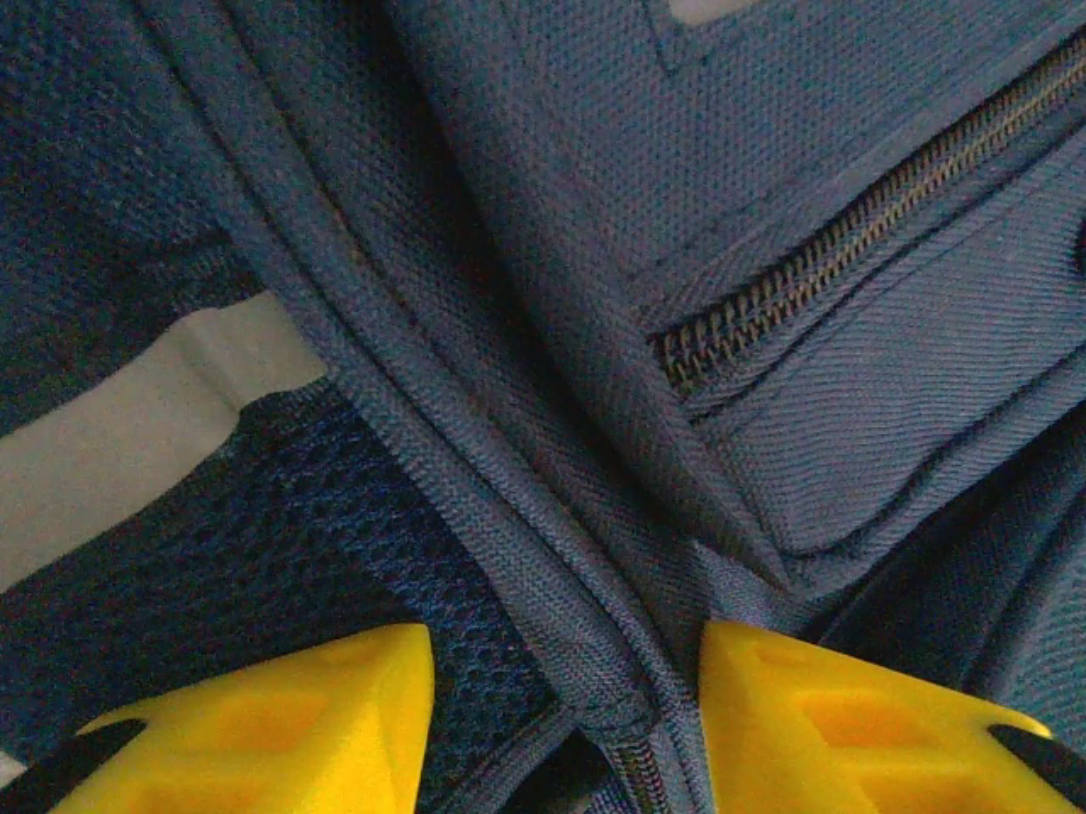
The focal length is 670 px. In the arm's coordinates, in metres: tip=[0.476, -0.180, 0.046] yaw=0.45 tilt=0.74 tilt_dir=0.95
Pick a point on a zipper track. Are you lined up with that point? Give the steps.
Zipper track: at (710, 338)
Where the gripper would land if it went straight down: (552, 653)
Gap right in the image ≈ 0.018 m
Gap up in the image ≈ 0.044 m
Image right, in the arm's axes = (cos(yaw), sin(yaw)) = (cos(0.45), sin(0.45)) = (0.900, 0.435)
Image up, in the arm's axes = (-sin(yaw), cos(yaw)) = (-0.435, 0.900)
Move = gap right · image right + gap up · image up = 0.018 · (0.900, 0.435) + 0.044 · (-0.435, 0.900) = (-0.003, 0.047) m
New position = tip + move = (0.476, -0.180) + (-0.003, 0.047) = (0.473, -0.133) m
Distance to move = √((-0.003)² + 0.047²) = 0.047 m
Lined up (within 0.02 m)? 0.047 ≥ 0.02, so no
